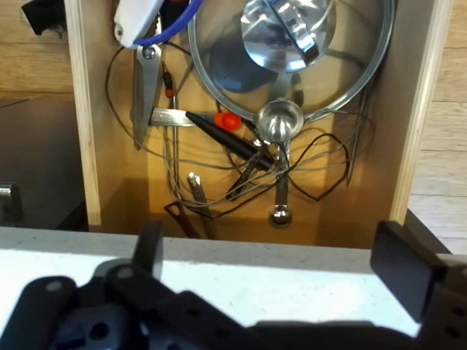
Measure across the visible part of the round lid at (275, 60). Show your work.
Real span: about 16.6 cm
Endpoints: (193, 60), (381, 60)
Span in the image = 381 - 193 = 188 px
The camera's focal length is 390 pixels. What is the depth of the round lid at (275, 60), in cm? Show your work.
Depth = focal length * real span / span in the image = 390 * 16.6 / 188 = 34.4 cm
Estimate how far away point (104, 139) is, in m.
0.345
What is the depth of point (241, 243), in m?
0.298
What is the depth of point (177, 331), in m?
0.086
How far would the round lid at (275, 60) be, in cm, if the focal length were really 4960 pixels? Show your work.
Depth = focal length * real span / span in the image = 4960 * 16.6 / 188 = 438.0 cm
